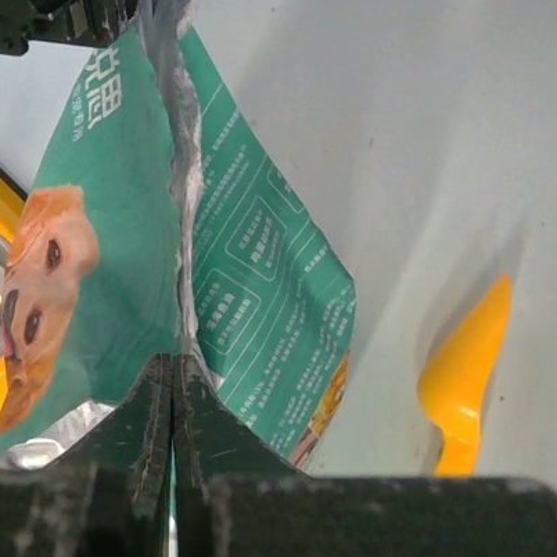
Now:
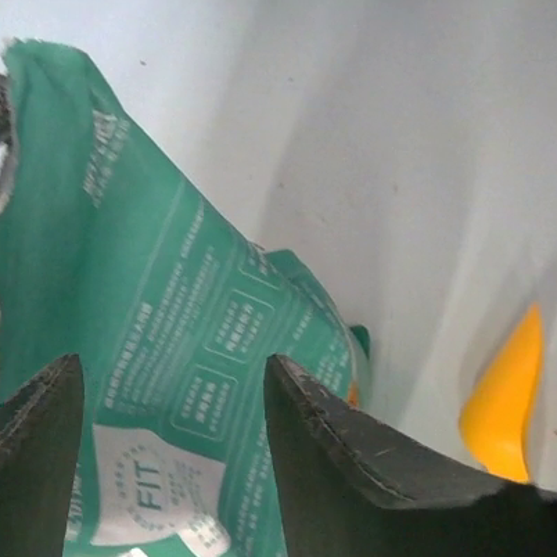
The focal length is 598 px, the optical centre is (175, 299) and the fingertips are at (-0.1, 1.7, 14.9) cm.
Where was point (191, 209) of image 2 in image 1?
[229, 108]
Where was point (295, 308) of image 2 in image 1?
[310, 240]
